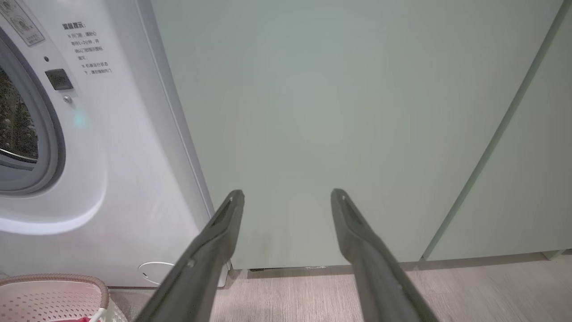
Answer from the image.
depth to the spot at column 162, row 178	30.8 centimetres
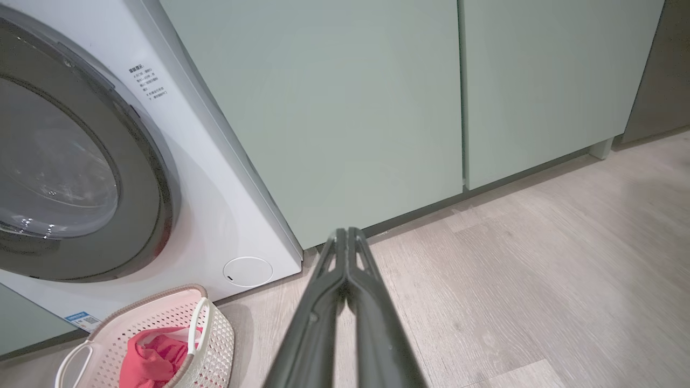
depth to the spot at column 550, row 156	63.7 centimetres
